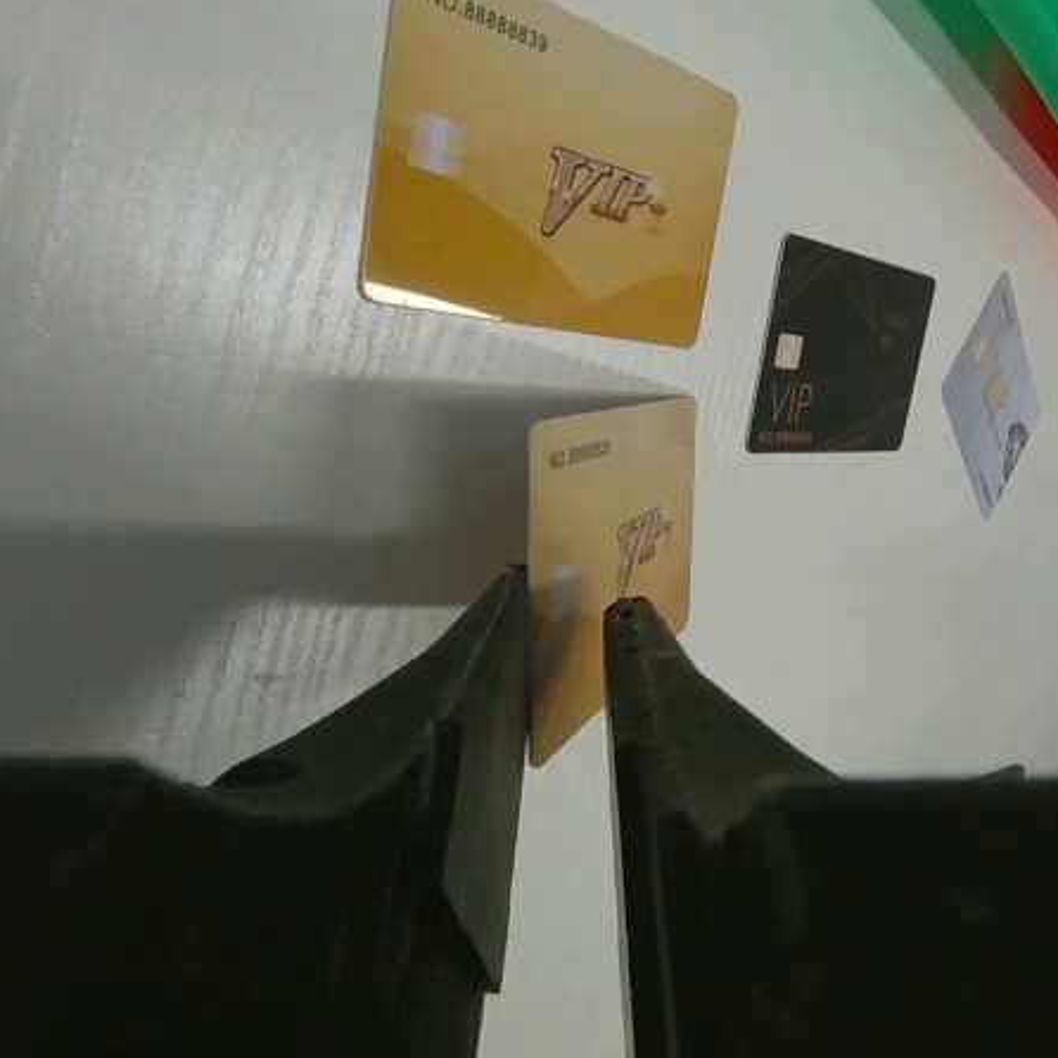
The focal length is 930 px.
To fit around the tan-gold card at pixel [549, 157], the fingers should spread 5.3cm.
